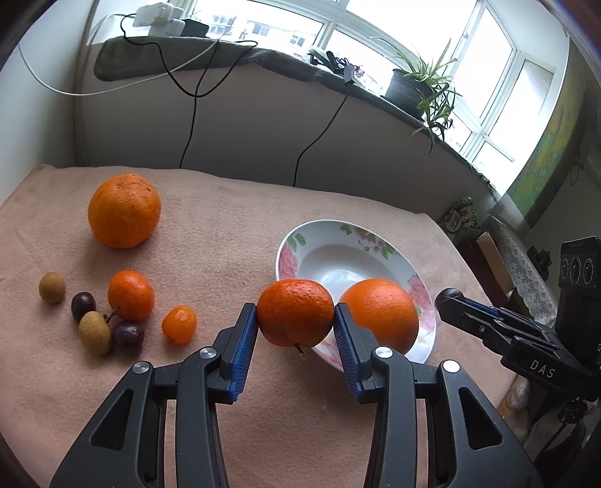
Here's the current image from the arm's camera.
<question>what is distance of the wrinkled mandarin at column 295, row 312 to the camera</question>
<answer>about 10.2 cm</answer>
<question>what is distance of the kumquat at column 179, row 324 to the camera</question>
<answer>about 13.1 cm</answer>
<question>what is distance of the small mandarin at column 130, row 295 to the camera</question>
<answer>about 12.1 cm</answer>
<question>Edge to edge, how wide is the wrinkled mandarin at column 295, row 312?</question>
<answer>about 3.7 cm</answer>
